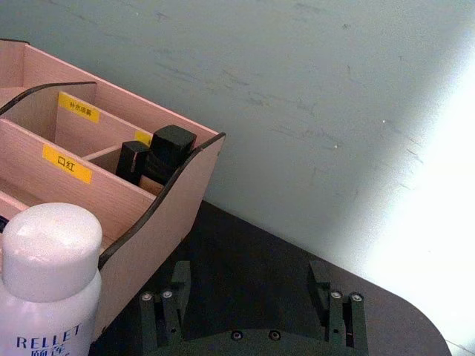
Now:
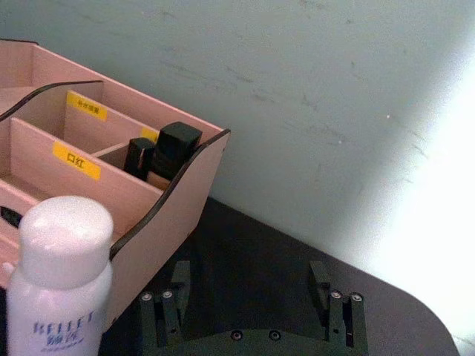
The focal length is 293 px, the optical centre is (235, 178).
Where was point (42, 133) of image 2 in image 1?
[32, 135]
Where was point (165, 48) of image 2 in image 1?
[160, 50]
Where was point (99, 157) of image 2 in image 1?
[90, 161]
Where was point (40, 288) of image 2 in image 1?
[23, 301]
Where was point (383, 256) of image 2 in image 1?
[378, 261]
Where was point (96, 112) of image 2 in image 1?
[89, 114]
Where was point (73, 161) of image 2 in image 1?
[64, 164]
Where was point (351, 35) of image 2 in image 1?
[347, 40]
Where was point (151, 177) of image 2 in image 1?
[144, 181]
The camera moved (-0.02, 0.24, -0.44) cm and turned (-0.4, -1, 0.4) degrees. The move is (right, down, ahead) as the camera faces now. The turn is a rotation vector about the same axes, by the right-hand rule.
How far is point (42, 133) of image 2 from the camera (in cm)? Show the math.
In image 1: (32, 135)
Lens distortion: small
Corrected for the turn = (32, 135) rotated by (0.4, 1, -0.4) degrees = (39, 135)
Disparity in x = 39 − 42 = -3 px, too small to triangulate
Depth ≈ 25.1 cm
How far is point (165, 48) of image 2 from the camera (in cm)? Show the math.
In image 1: (160, 50)
Lens distortion: small
Corrected for the turn = (160, 50) rotated by (0.4, 1, -0.4) degrees = (164, 49)
Disparity in x = 164 − 165 = -1 px, too small to triangulate
Depth ≈ 40.6 cm
